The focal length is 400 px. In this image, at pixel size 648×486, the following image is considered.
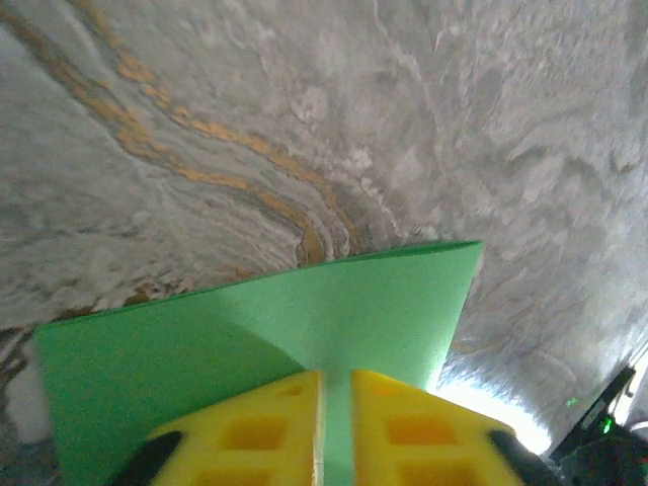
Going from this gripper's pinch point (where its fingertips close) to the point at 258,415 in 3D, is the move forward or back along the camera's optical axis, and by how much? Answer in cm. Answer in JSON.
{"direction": "back", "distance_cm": 2.2}

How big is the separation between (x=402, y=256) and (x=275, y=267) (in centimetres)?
3.3

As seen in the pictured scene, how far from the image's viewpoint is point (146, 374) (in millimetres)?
63

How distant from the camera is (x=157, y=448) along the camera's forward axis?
6.0 cm

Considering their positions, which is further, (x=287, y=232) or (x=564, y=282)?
(x=564, y=282)

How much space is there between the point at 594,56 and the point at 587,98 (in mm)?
13

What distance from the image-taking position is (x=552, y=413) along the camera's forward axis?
0.920 ft

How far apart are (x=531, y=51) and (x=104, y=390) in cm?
11.6

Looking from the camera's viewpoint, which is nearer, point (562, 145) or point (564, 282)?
point (562, 145)

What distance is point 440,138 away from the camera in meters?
0.09

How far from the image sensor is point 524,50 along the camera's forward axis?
96mm

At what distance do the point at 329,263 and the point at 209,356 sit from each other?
29 mm

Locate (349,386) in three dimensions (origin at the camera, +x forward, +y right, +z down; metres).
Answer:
(0.099, 0.005, 0.036)

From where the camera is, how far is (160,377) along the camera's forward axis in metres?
0.07

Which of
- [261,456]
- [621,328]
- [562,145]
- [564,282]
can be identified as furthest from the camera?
[621,328]

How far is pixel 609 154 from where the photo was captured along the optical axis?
15.8 cm

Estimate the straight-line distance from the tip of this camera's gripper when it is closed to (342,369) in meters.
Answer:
0.006

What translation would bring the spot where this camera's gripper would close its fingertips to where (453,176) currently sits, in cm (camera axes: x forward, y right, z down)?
(0.4, 2.9, -5.1)

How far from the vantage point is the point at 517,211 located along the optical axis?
0.13 m

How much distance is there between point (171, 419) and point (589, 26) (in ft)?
0.47

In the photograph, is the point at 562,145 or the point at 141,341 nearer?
the point at 141,341

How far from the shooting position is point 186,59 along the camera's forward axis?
0.168ft

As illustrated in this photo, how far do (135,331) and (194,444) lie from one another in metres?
0.02

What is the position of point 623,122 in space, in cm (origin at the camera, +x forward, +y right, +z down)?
(15.4, 11.5, -4.8)

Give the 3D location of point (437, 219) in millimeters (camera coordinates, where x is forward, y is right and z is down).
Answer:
(100, 27, -6)

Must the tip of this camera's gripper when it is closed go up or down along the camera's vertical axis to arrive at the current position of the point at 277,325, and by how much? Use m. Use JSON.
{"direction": "up", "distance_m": 0.019}

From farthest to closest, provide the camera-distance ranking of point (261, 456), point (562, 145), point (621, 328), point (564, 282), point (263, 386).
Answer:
1. point (621, 328)
2. point (564, 282)
3. point (562, 145)
4. point (263, 386)
5. point (261, 456)
